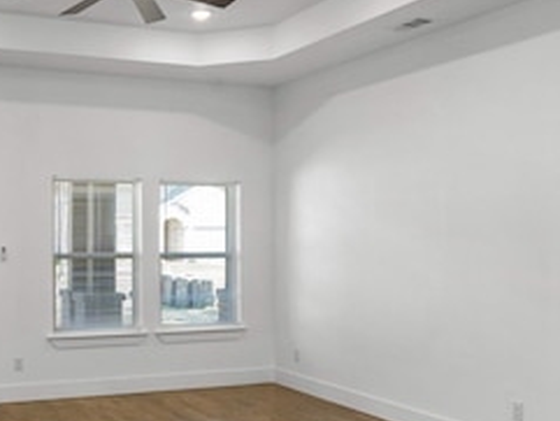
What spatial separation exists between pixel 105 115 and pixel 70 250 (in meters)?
1.26

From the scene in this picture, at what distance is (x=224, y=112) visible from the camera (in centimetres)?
757

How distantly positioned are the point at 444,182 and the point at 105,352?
3235 millimetres

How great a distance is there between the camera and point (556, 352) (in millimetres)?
4943

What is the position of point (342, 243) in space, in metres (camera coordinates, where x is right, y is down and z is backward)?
(0.51, 0.29, -6.83)

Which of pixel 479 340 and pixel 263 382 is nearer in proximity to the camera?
pixel 479 340

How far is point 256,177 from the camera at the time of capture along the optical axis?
7726 millimetres

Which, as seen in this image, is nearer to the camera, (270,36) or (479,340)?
(479,340)

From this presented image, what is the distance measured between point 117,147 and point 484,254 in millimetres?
3309

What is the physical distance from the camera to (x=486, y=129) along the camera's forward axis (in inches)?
216

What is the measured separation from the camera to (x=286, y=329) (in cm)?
751

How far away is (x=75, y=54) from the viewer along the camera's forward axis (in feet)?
20.3

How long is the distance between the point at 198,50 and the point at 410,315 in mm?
2842

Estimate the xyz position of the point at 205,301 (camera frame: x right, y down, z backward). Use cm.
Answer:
(-73, 88, -750)

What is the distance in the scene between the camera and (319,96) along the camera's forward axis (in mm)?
7151

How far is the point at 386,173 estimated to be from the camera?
6.36 metres

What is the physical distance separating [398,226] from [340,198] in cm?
78

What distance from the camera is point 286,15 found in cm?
638

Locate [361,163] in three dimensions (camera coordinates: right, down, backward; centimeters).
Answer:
(63, -37, -663)

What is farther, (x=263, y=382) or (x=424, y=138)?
(x=263, y=382)

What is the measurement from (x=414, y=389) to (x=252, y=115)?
10.3 feet
